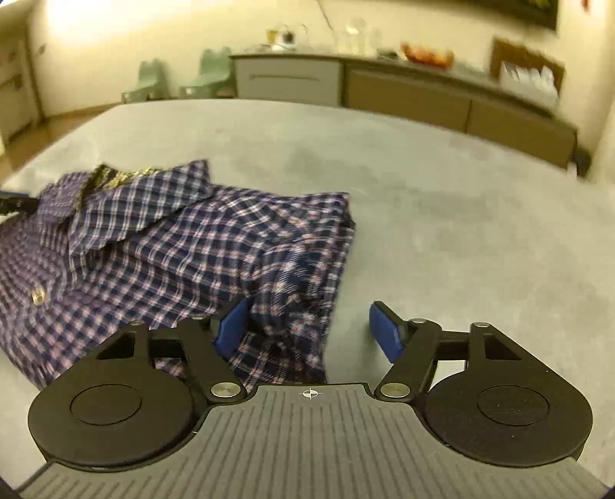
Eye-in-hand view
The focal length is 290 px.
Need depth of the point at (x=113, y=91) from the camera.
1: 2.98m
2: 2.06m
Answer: 2
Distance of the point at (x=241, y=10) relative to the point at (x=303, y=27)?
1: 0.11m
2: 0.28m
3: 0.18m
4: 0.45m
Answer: 4
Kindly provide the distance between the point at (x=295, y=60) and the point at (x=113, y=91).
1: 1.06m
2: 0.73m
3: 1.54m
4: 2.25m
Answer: 4
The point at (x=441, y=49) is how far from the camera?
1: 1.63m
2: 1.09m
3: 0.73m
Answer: 2
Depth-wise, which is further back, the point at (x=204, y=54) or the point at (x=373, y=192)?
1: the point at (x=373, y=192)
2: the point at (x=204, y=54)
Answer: 2
